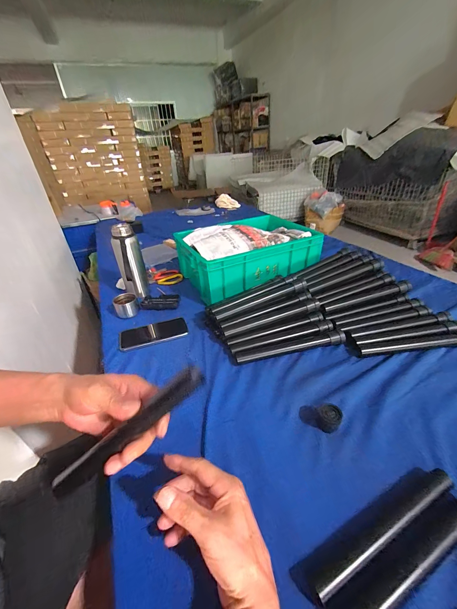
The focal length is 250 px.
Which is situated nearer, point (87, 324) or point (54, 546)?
point (54, 546)

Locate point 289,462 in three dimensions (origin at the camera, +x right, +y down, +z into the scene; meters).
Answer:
(0.090, 0.233, 0.371)

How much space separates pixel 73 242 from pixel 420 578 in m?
2.049

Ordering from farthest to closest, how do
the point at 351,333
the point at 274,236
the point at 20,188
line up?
the point at 20,188 → the point at 274,236 → the point at 351,333

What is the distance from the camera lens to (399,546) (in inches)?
10.81

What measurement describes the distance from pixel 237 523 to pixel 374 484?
0.696ft

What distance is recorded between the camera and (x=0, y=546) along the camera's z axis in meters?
0.328

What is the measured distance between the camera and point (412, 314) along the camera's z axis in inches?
24.03

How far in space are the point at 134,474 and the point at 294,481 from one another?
0.226 m

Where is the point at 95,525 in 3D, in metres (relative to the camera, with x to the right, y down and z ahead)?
(-0.206, 0.343, 0.391)

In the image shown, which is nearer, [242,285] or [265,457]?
[265,457]

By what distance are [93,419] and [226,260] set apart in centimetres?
47.3

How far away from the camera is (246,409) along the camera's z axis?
446 millimetres

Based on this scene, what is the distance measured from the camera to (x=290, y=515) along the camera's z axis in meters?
0.318

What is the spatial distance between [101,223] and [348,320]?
167.7cm

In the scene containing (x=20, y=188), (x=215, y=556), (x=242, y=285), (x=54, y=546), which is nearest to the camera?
(x=215, y=556)

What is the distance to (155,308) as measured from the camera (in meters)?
0.731

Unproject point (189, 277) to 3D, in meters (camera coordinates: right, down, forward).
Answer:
(-0.133, -0.093, 0.874)

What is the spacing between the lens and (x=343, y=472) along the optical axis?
35.2 centimetres

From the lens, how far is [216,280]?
2.260 ft

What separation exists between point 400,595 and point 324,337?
38.5 cm

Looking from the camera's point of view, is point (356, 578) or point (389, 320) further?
point (389, 320)

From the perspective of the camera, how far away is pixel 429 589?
0.820 ft
